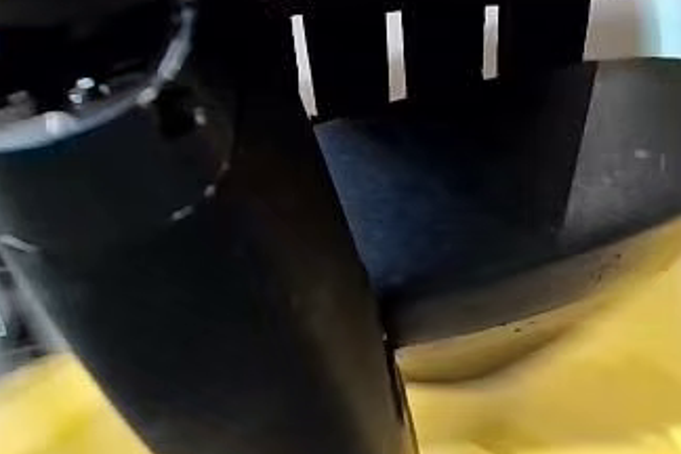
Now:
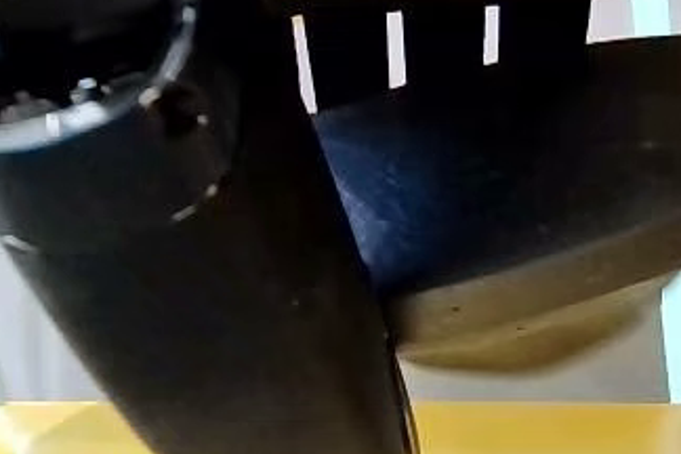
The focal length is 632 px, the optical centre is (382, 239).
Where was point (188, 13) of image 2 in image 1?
on the gripper
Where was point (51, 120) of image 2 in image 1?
on the gripper
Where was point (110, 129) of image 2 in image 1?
on the gripper
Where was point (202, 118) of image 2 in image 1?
on the gripper
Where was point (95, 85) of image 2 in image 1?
on the gripper
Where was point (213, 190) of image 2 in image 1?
on the gripper
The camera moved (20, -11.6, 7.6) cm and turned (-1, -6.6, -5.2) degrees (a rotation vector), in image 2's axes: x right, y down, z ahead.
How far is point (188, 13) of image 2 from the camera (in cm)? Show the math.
Match in image 1: it moves with the camera, so can't triangulate
Estimated depth ≈ 5.5 cm
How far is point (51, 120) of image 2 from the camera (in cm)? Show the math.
Match in image 1: it moves with the camera, so can't triangulate
Estimated depth ≈ 5.3 cm
